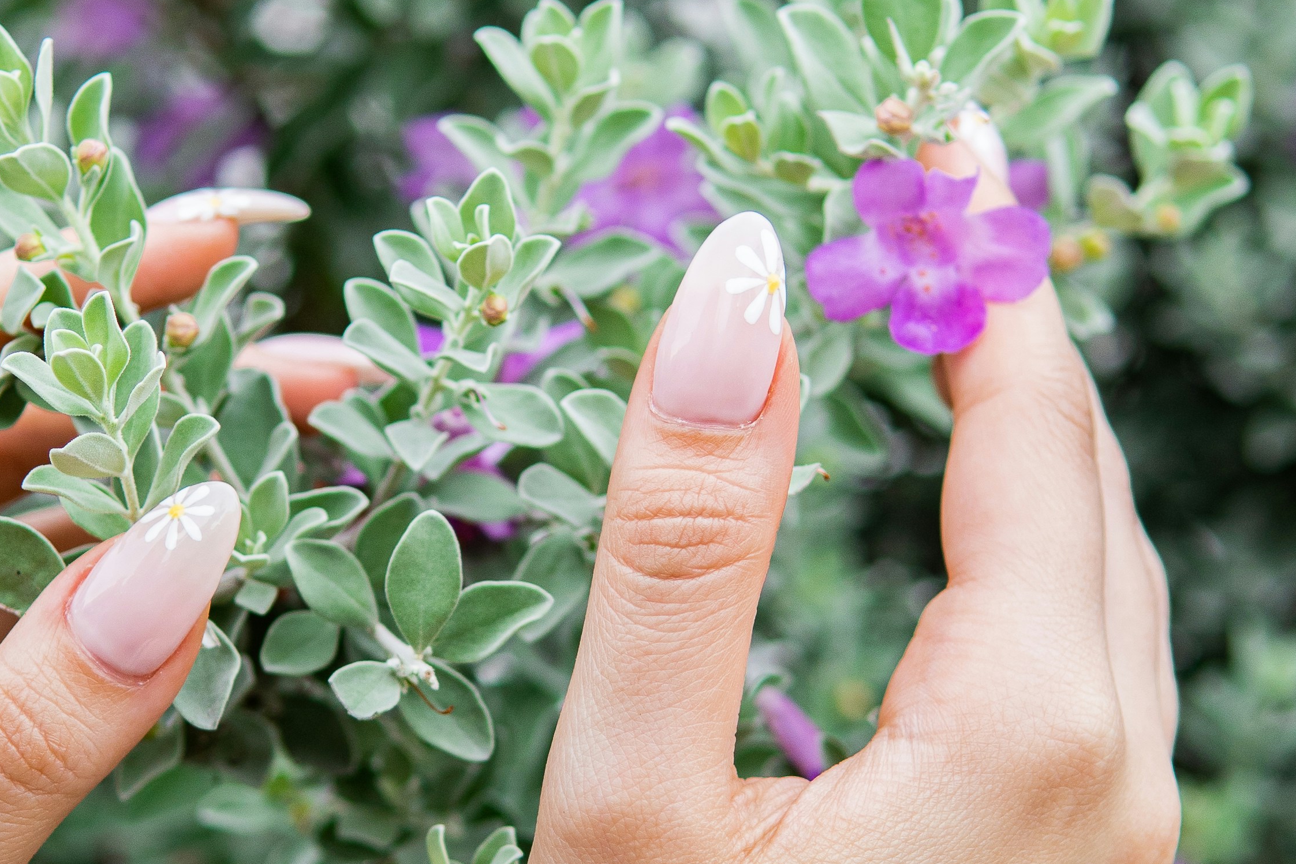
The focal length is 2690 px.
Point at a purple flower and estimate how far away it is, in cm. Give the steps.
Pixel: (925, 257)
Edge pixels: (811, 257), (1046, 257)
Size in pixels = 1046 - 811 = 235 px
Real size ≈ 2.5 cm
Distance from the camera = focal length * real size / size in pixels = 2690 * 2.5 / 235 = 28.6 cm
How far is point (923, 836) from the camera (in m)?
0.26
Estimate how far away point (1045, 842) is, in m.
0.27
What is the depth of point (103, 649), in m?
0.26
